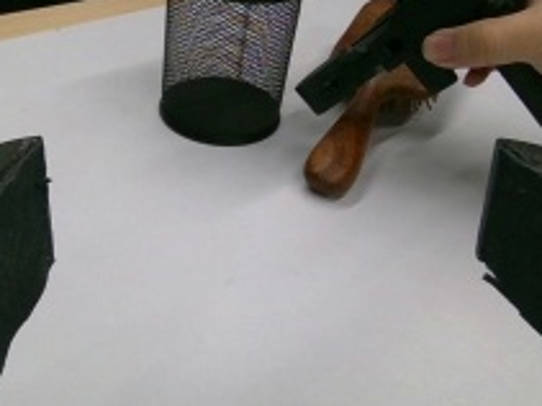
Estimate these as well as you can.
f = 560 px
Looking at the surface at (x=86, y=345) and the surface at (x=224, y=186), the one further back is the surface at (x=224, y=186).
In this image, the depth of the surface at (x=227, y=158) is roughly 0.345m.
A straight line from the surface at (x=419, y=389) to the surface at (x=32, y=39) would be 0.381m long.
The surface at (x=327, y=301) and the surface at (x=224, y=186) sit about 0.095m from each other.
